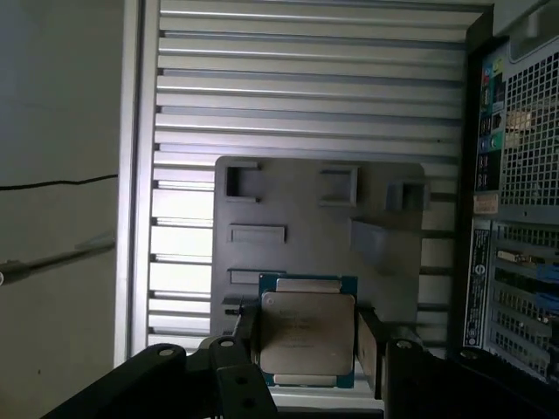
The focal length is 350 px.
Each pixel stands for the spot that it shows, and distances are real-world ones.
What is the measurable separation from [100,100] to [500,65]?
4.065ft

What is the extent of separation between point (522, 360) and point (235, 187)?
0.304 metres

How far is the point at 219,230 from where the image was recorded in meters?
0.359

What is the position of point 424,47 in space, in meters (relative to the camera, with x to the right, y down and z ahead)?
(0.150, -0.174, 0.357)

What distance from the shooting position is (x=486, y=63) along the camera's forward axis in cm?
33.0

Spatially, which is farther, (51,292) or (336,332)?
(51,292)

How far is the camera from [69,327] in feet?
4.007

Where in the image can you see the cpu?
(307, 327)

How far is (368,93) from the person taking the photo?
361 millimetres

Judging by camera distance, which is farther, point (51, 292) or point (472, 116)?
point (51, 292)

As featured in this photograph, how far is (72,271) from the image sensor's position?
3.971ft

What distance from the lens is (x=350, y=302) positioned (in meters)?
0.157

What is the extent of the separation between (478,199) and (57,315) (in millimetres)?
1380

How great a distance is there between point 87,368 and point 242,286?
1192mm

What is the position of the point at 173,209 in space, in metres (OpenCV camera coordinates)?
(-0.114, -0.005, 0.369)

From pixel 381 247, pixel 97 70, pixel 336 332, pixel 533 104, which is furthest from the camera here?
pixel 97 70

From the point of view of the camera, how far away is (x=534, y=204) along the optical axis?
0.262 metres

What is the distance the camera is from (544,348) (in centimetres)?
26.5
